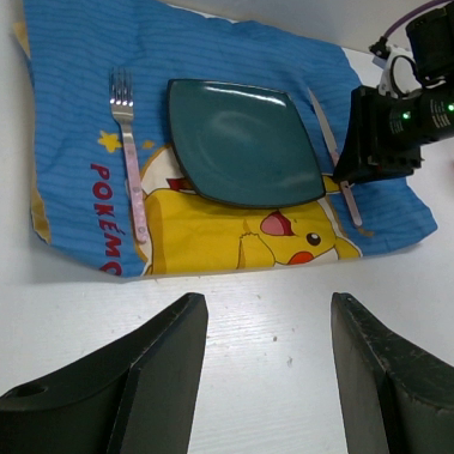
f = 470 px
From the tips of the fingers, how far forward along the approach axis is the dark green square plate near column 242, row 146? Answer: approx. 359 mm
how much do we shift the wrist sideways to center the fingers on the dark green square plate Answer: left: 42 mm
